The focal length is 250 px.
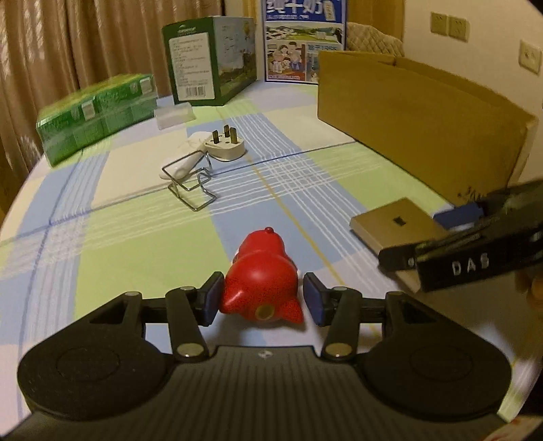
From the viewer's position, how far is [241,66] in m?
0.55

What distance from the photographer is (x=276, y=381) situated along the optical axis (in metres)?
0.05

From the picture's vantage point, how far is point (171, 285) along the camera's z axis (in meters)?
0.19

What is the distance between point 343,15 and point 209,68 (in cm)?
37.4

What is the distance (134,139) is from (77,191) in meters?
0.15

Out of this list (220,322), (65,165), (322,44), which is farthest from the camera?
(322,44)

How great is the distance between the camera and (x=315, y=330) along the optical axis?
16.2 centimetres

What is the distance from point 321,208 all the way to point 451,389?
0.733 feet

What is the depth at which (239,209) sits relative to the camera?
0.836 ft

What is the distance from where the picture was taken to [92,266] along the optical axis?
0.653ft

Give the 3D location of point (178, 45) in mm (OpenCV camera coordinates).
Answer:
(-185, -355, 412)

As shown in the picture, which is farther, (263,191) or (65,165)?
(65,165)

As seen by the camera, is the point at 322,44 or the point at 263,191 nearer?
the point at 263,191

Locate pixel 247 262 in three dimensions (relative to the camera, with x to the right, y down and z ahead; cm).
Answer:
(-1.2, 2.6, 14.1)

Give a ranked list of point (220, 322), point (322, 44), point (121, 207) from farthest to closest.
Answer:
point (322, 44), point (121, 207), point (220, 322)

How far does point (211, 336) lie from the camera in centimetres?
16.0

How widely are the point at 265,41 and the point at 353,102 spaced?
0.41 metres

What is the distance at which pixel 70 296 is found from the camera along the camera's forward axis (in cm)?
17.2

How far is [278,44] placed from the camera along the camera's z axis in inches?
22.24

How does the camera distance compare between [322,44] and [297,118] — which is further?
[322,44]

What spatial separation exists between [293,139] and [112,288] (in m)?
0.31

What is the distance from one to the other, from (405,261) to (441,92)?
0.19m

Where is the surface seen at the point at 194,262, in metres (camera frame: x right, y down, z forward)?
(-0.062, 0.039, 0.207)
